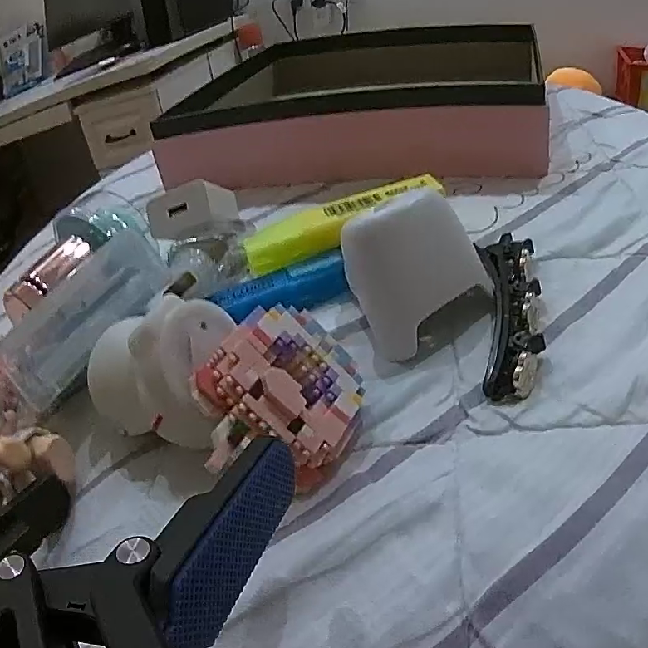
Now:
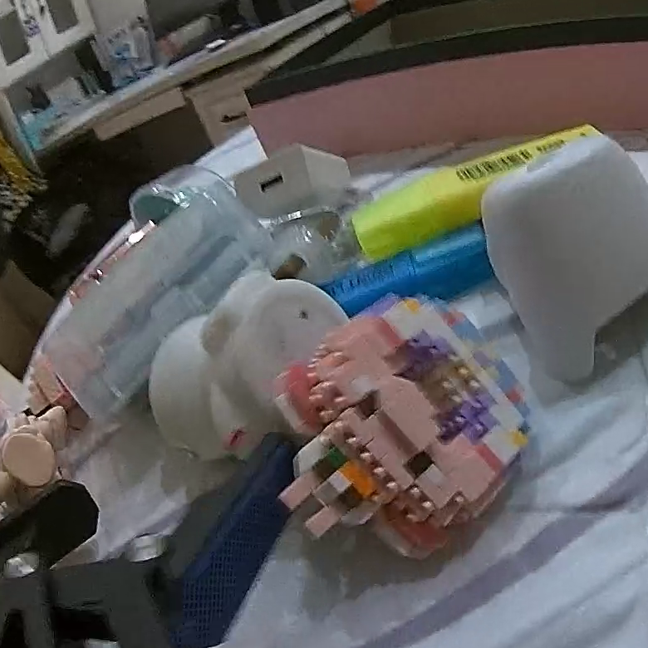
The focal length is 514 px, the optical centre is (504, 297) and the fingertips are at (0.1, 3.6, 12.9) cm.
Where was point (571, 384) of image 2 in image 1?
[401, 363]
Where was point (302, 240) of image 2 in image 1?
[195, 261]
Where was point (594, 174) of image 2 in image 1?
[421, 216]
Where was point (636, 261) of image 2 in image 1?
[449, 278]
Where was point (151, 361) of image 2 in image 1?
[86, 364]
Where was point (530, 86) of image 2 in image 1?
[387, 139]
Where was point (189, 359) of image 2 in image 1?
[120, 363]
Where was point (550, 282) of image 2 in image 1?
[387, 293]
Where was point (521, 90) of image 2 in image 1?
[379, 142]
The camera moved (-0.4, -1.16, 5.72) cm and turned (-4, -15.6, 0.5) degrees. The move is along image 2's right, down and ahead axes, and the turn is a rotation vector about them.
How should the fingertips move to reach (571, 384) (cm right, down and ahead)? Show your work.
In image 1: (401, 363)
Lens distortion: small
Without the rotation = (401, 363) rotated by (4, 15.6, -0.5) degrees = (543, 326)
Parallax in y = 326 − 384 = -58 px
Pixels from centre = 326 − 297 = 29 px
Depth = (focal length × move down − pixels from centre × move ahead) ÷ parallax = (514 × (-1.16) − 29 × 5.72) ÷ (-58) = (-596.24 − 165.88) ÷ (-58) = -762.12 ÷ (-58) = 13.1 cm
Right of the camera = (x − centre x) × depth ÷ focal length = (571 − 504) × 13.1 ÷ 514 = 1.7 cm
Down from the camera = (y − centre y) × depth ÷ focal length = (384 − 297) × 13.1 ÷ 514 = 2.2 cm
Offset = (right, down, depth) − fingertips = (1.7, 2.2, 13.1) − (0.1, 3.6, 12.9) = (1.6, -1.4, 0.2) cm
Is that point where the fingertips would close? maybe
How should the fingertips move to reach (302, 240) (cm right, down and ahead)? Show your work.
In image 1: (195, 261)
Lens distortion: too large to triangulate
Estimated depth ≈ 18.1 cm
Right of the camera ≈ -7.5 cm
Down from the camera ≈ -2.1 cm
Offset = (right, down, depth) − fingertips = (-7.5, -2.1, 18.1) − (0.1, 3.6, 12.9) = (-7.6, -5.7, 5.2) cm
Is that point where the fingertips would close? no
